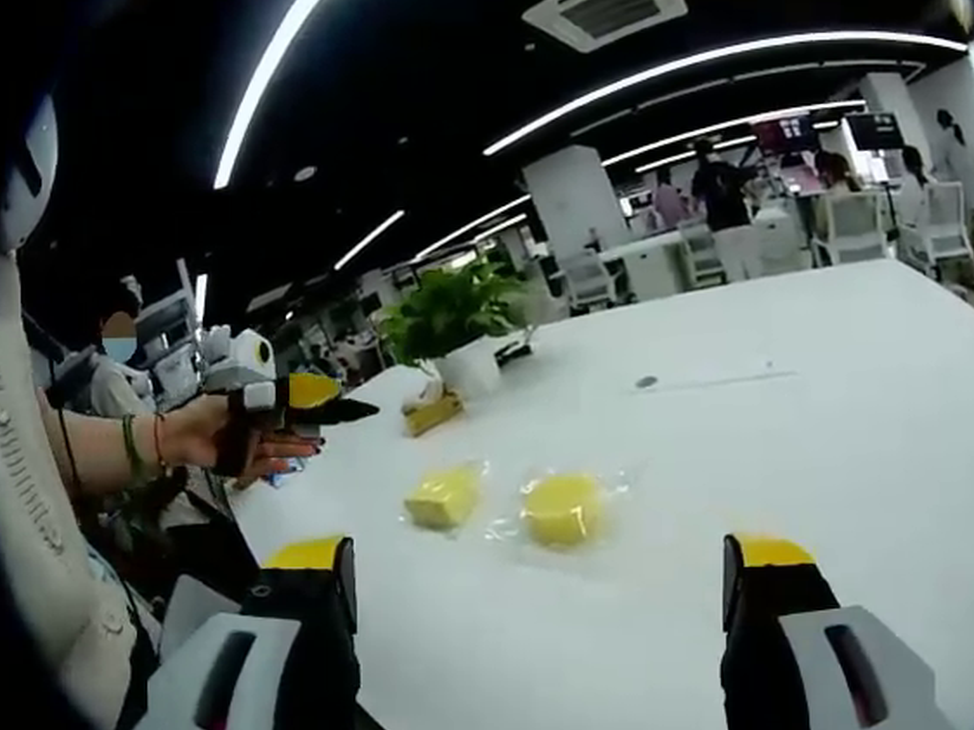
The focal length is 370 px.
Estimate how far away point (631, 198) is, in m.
5.168
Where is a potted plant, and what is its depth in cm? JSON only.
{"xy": [441, 325], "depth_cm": 75.0}
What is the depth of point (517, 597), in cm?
29.7
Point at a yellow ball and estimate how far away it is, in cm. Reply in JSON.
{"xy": [564, 503], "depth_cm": 34.4}
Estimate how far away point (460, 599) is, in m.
0.314
